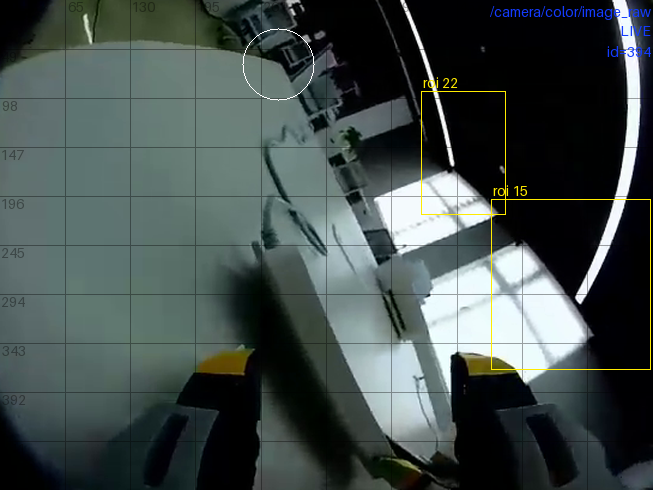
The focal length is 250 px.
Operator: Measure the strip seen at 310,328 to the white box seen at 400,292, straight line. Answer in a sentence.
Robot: distance from the strip seen at 310,328 to the white box seen at 400,292 is roughly 1.087 metres
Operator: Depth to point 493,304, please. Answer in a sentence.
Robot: The camera sees point 493,304 at a depth of 2.383 metres.
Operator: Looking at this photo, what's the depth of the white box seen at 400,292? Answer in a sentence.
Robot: In camera coordinates, the white box seen at 400,292 has a depth of 1.156 metres.
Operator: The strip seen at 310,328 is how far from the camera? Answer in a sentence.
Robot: The strip seen at 310,328 sits 0.148 metres from the camera.
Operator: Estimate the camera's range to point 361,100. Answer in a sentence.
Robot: The distance between the lens and point 361,100 is 5.198 metres.
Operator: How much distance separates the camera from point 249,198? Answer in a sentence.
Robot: Looking through the camera, point 249,198 is about 0.244 metres away.
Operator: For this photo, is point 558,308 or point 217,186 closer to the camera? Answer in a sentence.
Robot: Looking at point 558,308 and point 217,186, the camera sits closer to point 217,186.
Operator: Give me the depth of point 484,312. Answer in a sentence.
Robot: From the lens, point 484,312 is about 2.389 metres away.
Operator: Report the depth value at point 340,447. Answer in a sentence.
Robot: Seen from the camera, point 340,447 lies at a depth of 0.185 metres.
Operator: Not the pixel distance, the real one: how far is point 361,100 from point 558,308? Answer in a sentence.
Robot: A string stretched from point 361,100 to point 558,308 would measure 5.652 metres.
